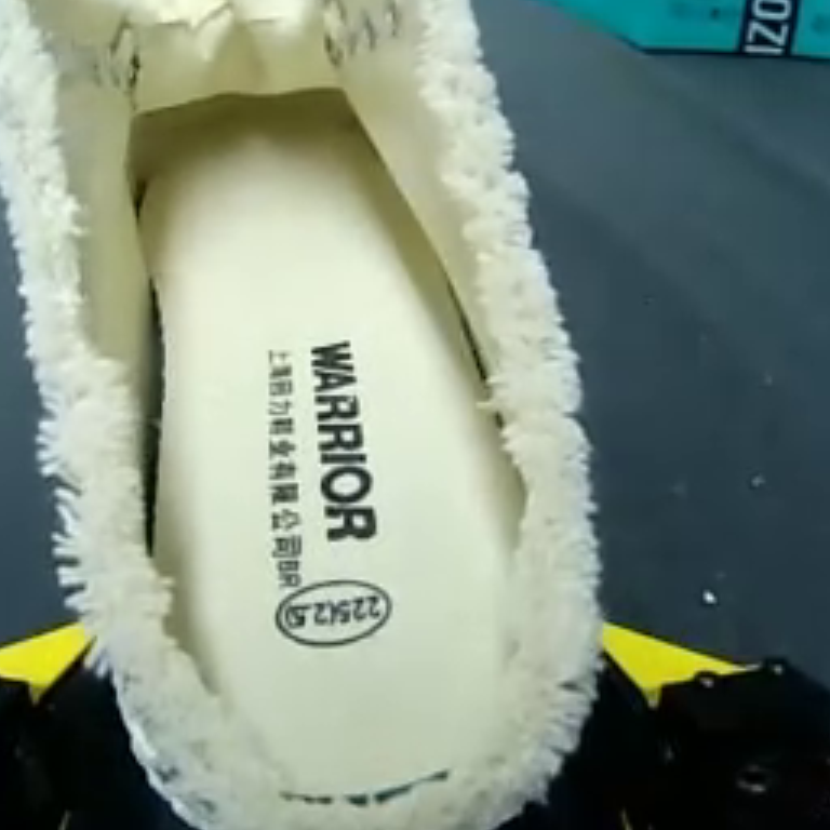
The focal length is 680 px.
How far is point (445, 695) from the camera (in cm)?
7.8
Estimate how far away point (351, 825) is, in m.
0.06
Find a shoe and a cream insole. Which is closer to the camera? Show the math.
Shoe: at (303, 355), depth ≈ 12.6 cm
Cream insole: at (316, 663), depth ≈ 8.6 cm
Compare the depths: 8.6 < 12.6
Answer: cream insole
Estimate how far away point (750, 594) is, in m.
0.11
